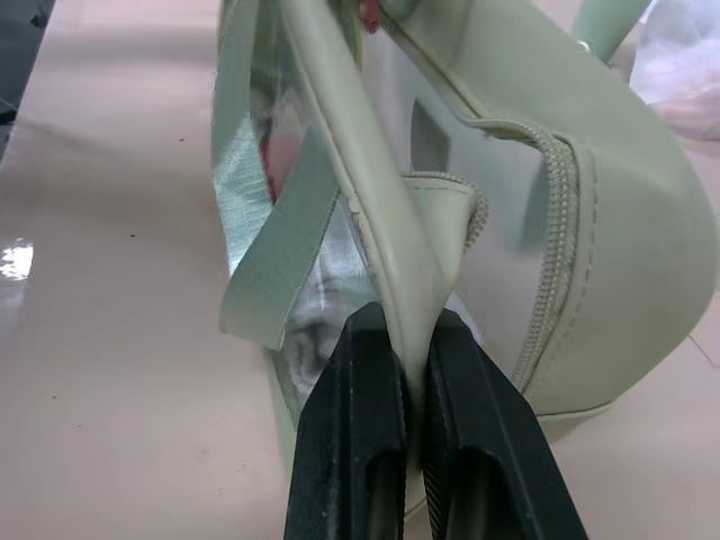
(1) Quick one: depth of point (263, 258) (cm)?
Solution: about 14.0 centimetres
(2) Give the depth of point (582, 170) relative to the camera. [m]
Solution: about 0.088 metres
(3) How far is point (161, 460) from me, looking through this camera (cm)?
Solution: about 16.9 centimetres
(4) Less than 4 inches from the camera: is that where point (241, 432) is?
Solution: no
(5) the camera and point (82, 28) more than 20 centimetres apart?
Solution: yes
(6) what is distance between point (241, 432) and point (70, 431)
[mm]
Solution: about 65 millimetres
